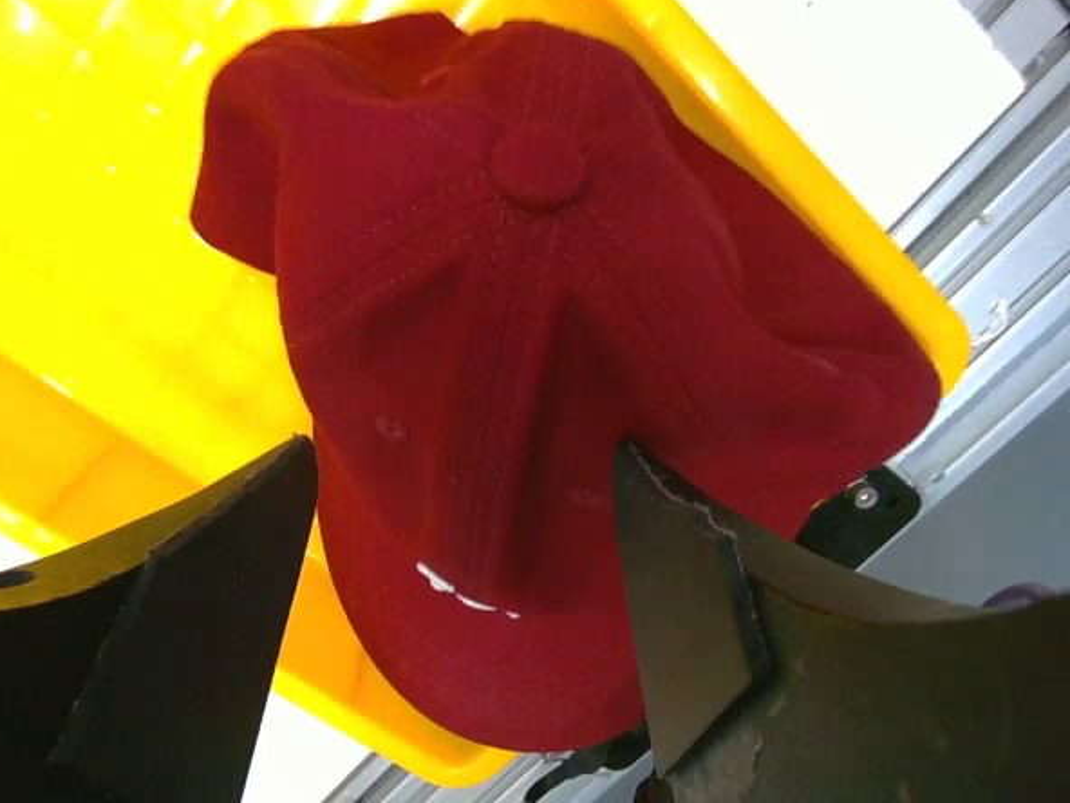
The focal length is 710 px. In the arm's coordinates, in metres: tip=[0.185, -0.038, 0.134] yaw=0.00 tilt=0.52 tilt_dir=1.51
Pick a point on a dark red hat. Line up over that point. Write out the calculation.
Dark red hat: at (510, 351)
Spot straight below the gripper: (462, 450)
Gap right in the image ≈ 0.010 m
Gap up in the image ≈ 0.025 m
Image right, in the arm's axes = (cos(yaw), sin(yaw)) = (cos(0.00), sin(0.00)) = (1.000, 0.000)
Image up, in the arm's axes = (-sin(yaw), cos(yaw)) = (0.000, 1.000)
Move = gap right × image right + gap up × image up = 0.010 × (1.000, 0.000) + 0.025 × (0.000, 1.000) = (0.010, 0.025) m
Goal = tip + move = (0.185, -0.038) + (0.010, 0.025) = (0.195, -0.013) m
Length of the move = √(0.010² + 0.025²) = 0.027 m
Lined up to begin with (within 0.02 m)? 0.027 ≥ 0.02, so no
